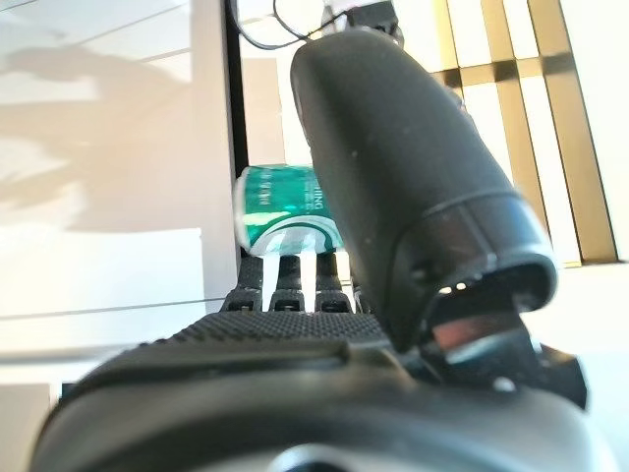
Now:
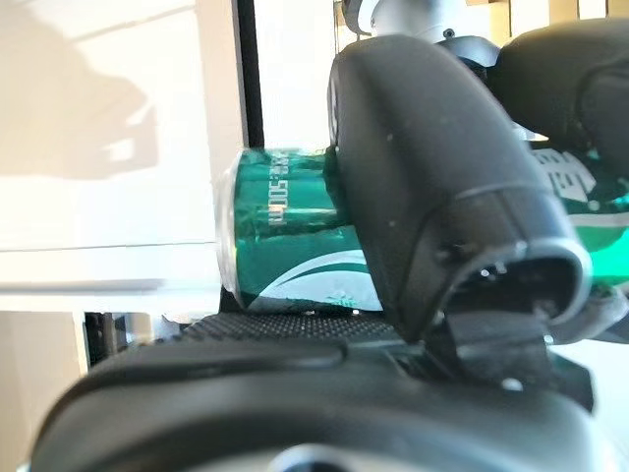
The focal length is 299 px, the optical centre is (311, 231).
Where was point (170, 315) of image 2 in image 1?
hidden
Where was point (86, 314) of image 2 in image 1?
[66, 385]
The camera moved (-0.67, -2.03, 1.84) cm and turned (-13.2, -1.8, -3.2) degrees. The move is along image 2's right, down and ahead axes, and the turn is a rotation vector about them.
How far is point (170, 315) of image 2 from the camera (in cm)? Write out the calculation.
In image 1: hidden, so can't triangulate
Estimated depth ~ 32.2 cm
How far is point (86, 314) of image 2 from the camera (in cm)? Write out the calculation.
In image 1: (66, 385)
Lens distortion: small
With the camera's turn undone = (66, 385) rotated by (13.2, 1.8, 3.2) degrees = (94, 292)
Shift in y = 292 - 314 = -22 px
Pixels from centre = 292 - 231 = 61 px
Depth = (focal length * move down - pixels from centre * move ahead) / shift = (299 * (-2.03) - 61 * 1.84) / (-22) = (-606.97 - 112.24) / (-22) = -719.21 / (-22) = 32.7 cm
